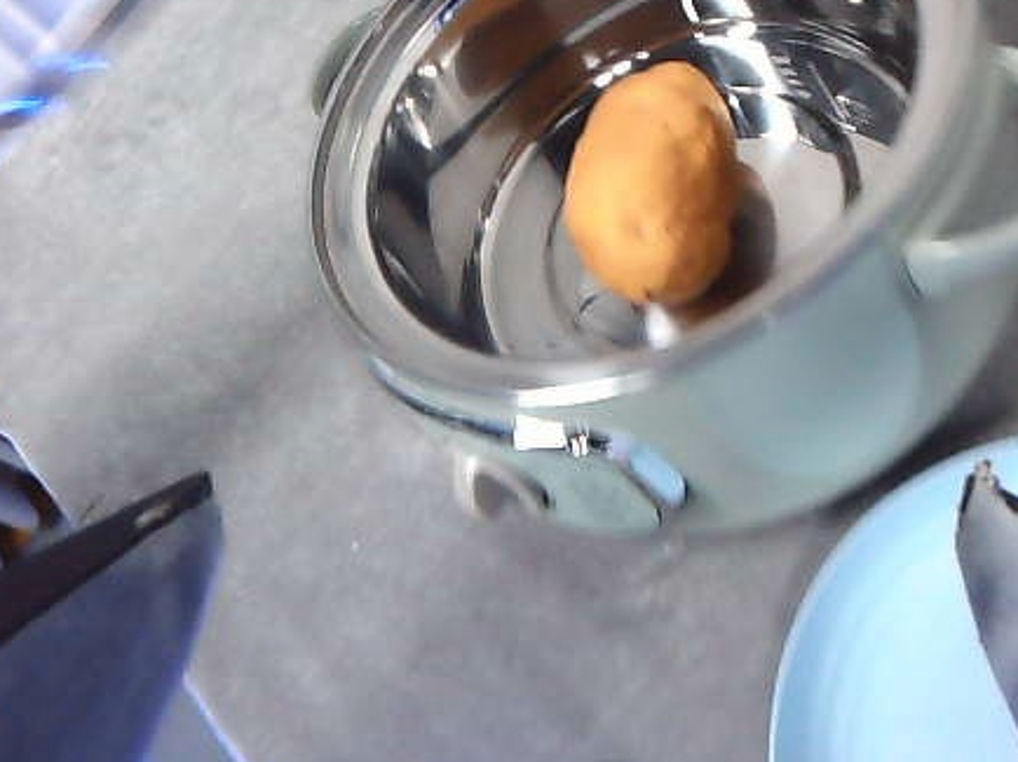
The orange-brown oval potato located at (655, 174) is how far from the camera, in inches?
14.4in
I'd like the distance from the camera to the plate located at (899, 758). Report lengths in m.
0.336m
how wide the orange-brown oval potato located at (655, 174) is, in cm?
6.1cm
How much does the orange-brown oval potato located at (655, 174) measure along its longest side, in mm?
91mm
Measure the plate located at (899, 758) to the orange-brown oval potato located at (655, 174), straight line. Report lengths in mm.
205mm
